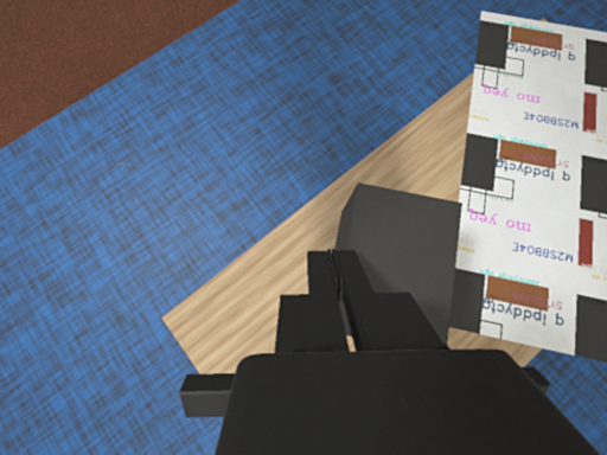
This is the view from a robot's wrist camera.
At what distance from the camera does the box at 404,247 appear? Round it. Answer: Maybe 15 cm.
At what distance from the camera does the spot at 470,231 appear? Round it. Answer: Maybe 22 cm.
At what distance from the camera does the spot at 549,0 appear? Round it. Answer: Maybe 26 cm.
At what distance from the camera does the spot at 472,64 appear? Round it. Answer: Maybe 25 cm.
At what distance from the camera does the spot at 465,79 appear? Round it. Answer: Maybe 25 cm.
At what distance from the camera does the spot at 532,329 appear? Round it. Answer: Maybe 21 cm.
